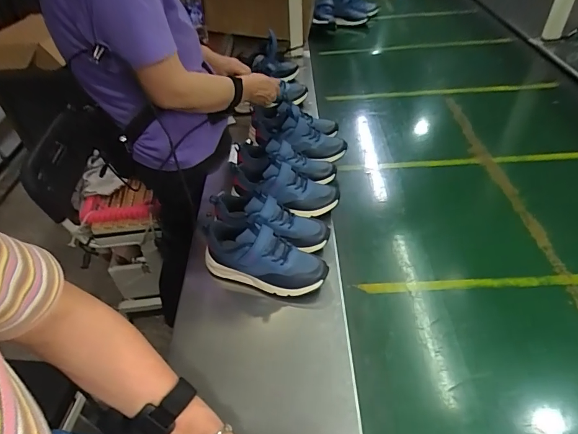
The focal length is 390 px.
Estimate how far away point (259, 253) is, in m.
0.597
